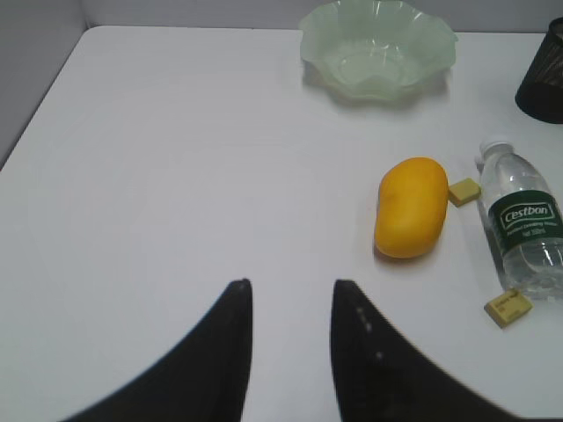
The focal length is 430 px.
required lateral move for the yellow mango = Right
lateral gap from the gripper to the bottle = Right 207mm
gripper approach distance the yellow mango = 273mm
